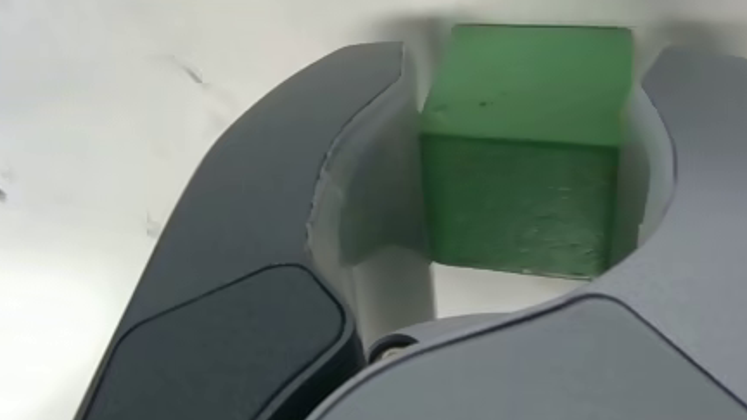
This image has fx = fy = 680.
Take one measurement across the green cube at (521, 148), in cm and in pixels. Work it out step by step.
Actual size ~ 5.4 cm
Edge pixels: (506, 270), (536, 27)
Apparent size = sqrt((536 - 506)**2 + (270 - 27)**2) = 245 px
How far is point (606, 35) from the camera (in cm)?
14.7
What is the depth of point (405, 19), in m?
0.162
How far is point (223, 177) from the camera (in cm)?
9.0
